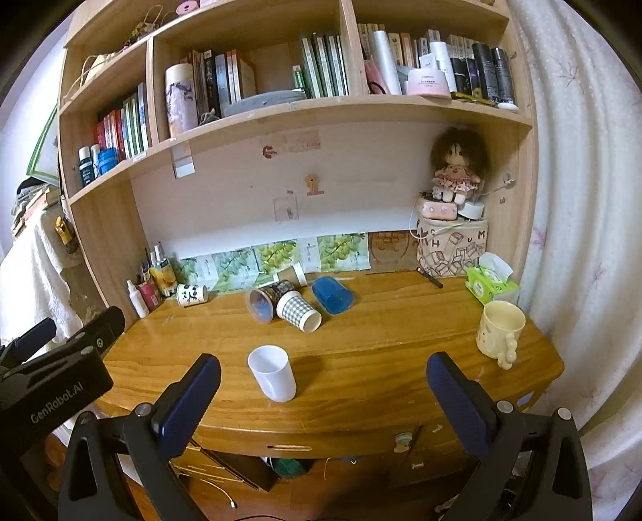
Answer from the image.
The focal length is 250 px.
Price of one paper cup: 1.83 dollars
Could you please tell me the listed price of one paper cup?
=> 1.83 dollars
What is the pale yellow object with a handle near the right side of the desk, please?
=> A mug
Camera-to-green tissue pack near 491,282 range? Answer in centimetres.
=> Its depth is about 48.8 cm.
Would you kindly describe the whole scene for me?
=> A wooden desk with a curved edge holds several cups, some standing and some lying on their sides, along with a mug and a pack of tissues. Above it, wooden shelves hold books, bottles and other small items, and a pale curtain hangs on the right. Black robot grippers reach in from the lower left and lower right.
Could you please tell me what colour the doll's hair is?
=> The doll's hair is dark brown.
